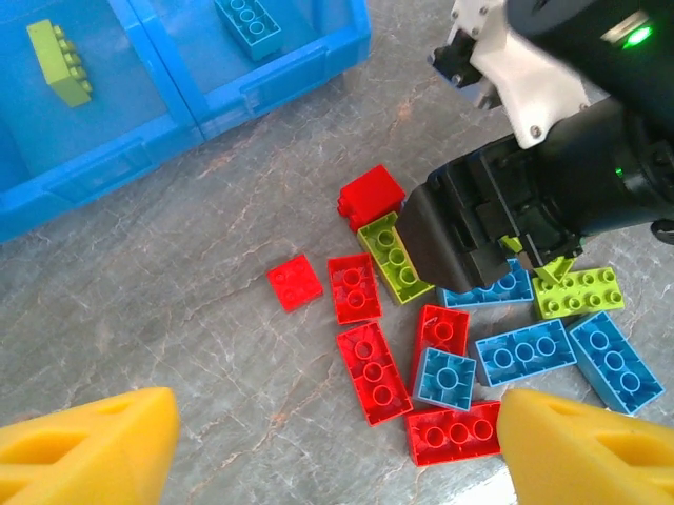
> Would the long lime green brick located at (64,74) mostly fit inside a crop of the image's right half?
no
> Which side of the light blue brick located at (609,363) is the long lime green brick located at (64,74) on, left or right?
left
